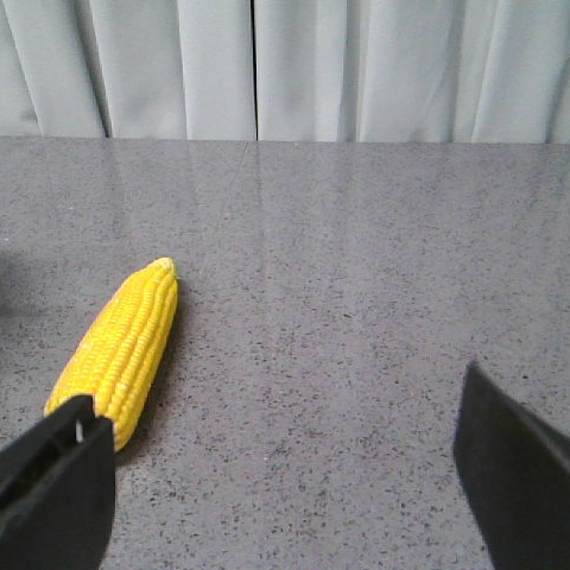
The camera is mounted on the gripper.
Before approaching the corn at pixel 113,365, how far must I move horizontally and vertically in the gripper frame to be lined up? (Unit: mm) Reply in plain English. Aligning the claw with the corn at pixel 113,365 in gripper coordinates takes 94 millimeters to the left and 96 millimeters down.
